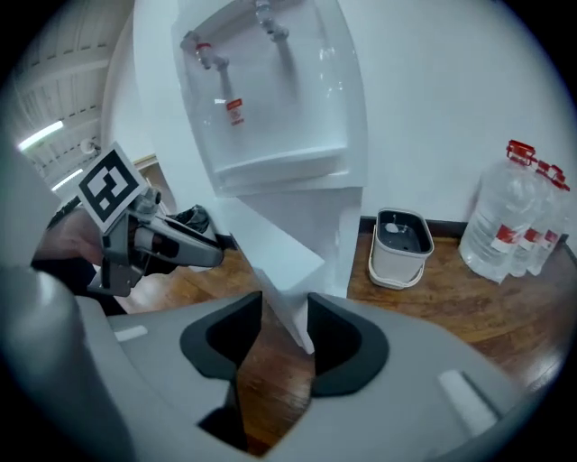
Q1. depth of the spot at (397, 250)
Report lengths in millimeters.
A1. 291

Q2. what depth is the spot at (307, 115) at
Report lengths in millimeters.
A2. 159

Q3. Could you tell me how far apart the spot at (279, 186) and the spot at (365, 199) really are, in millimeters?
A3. 472

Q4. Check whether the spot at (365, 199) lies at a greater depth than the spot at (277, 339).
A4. Yep.

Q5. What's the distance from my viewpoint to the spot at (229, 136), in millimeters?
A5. 211

